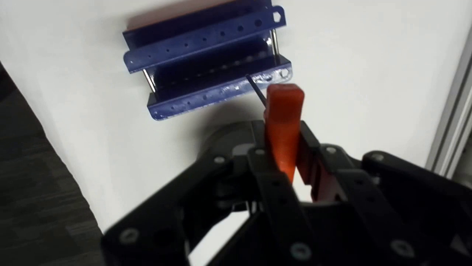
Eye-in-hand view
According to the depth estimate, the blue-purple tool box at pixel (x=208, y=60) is 15 in from the camera.
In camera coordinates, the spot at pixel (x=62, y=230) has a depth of 67 in.
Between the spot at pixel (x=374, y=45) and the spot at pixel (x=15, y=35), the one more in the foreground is the spot at pixel (x=15, y=35).
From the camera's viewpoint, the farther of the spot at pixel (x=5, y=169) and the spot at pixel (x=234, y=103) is the spot at pixel (x=5, y=169).
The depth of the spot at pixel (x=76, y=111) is 16 in.
